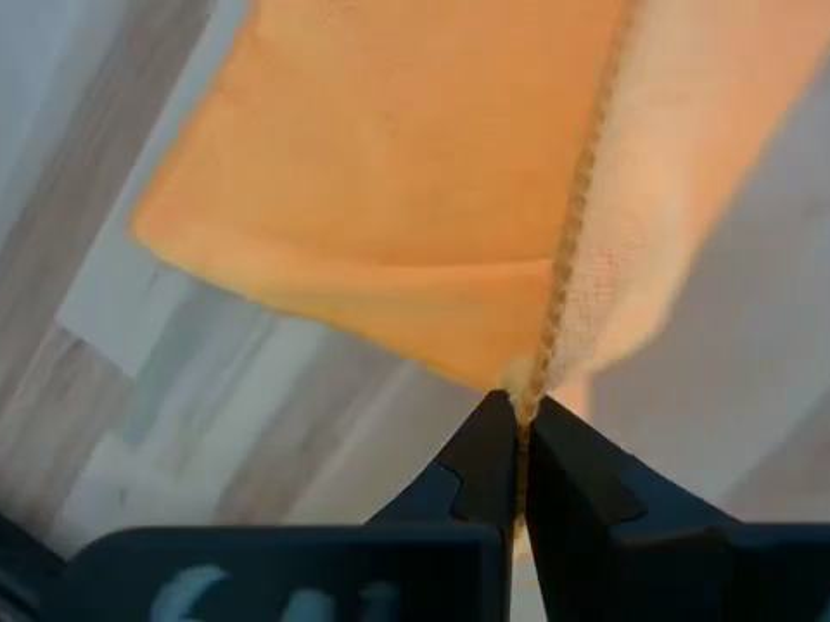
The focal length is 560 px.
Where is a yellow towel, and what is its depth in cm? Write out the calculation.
Pixel: (363, 192)
Edge pixels: (146, 194), (730, 194)
Size in pixels = 730 - 146 = 584 px
True size: about 22.2 cm
Depth = focal length * true size / size in pixels = 560 * 22.2 / 584 = 21.3 cm
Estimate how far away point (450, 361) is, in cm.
21.9
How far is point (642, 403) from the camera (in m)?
0.213
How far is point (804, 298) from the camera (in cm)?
19.7
